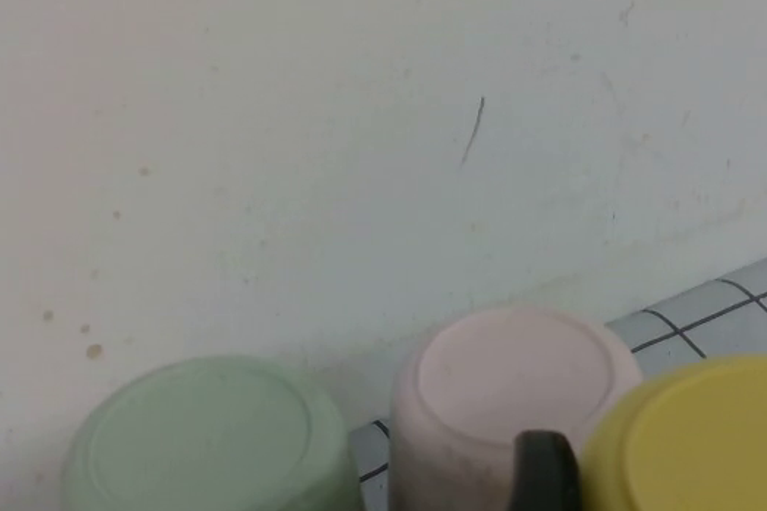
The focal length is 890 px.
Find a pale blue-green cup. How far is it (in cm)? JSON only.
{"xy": [217, 491], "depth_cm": 16.2}
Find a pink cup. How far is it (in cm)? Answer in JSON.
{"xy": [494, 430], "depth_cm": 18.0}
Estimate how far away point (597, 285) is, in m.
0.41
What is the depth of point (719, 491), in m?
0.09
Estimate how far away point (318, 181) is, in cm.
29.9
